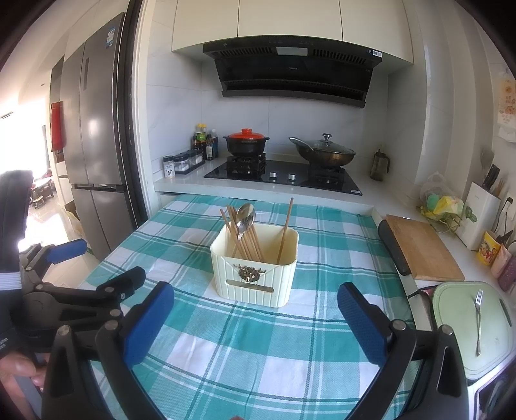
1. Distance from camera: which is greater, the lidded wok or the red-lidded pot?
The red-lidded pot
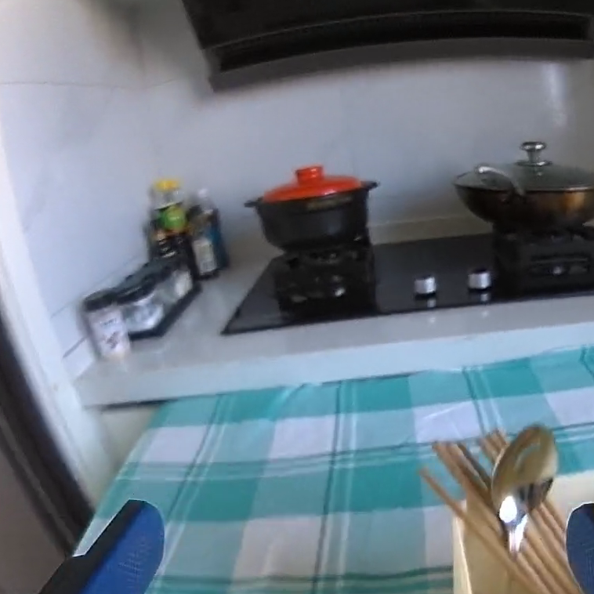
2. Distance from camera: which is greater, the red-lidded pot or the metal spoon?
The red-lidded pot
